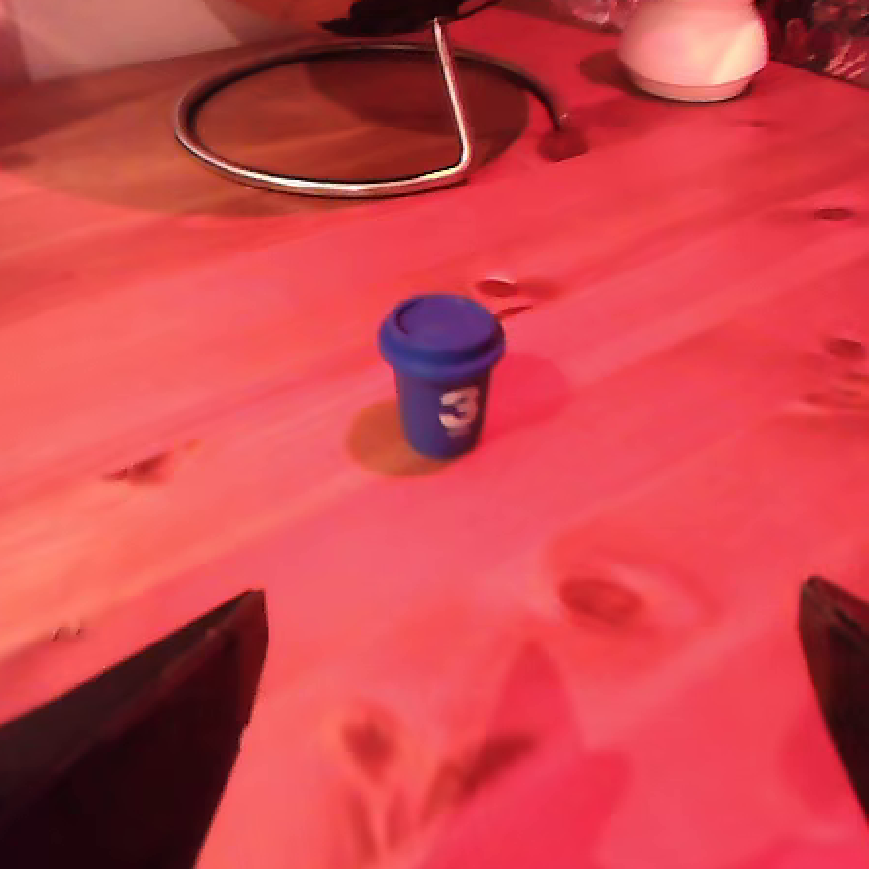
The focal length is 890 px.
<question>Compared to 6.5 cm, is the small dark blue coffee capsule near (x=442, y=375) wider?</question>
<answer>nope</answer>
<question>How long is the small dark blue coffee capsule near (x=442, y=375)? Answer in a sentence.</question>
<answer>It's 4.7 cm long.</answer>
<question>how far apart the small dark blue coffee capsule near (x=442, y=375) and the wooden table near (x=741, y=469)
Answer in a sentence.</question>
<answer>That's roughly 9.6 cm.</answer>
